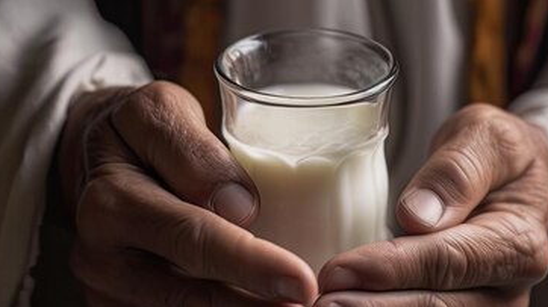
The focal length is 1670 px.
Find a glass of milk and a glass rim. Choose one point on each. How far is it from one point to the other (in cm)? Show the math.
Glass of milk: pixel (312, 135), depth ≈ 59.4 cm
Glass rim: pixel (315, 99), depth ≈ 57.3 cm
Gap across the image ≈ 1.2 cm
Depth gap = 59.4 - 57.3 = 2.1 cm
Total distance = sqrt(gap across the image^2 + depth gap^2) = sqrt(1.2^2 + 2.1^2) = 2.4 cm
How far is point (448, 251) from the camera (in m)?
0.599
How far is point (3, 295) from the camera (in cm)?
67.9
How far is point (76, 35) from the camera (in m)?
0.714
